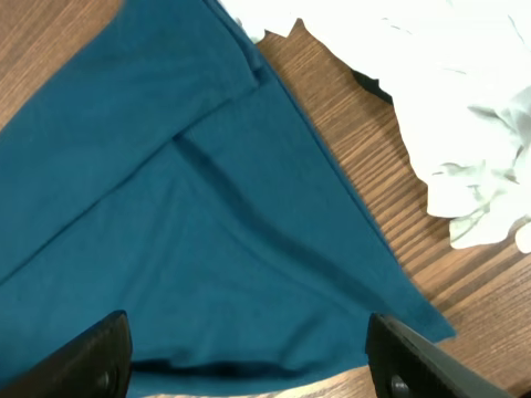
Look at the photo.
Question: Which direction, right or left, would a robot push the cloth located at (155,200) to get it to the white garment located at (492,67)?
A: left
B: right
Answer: B

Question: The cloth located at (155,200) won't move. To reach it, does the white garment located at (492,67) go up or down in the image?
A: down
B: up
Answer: A

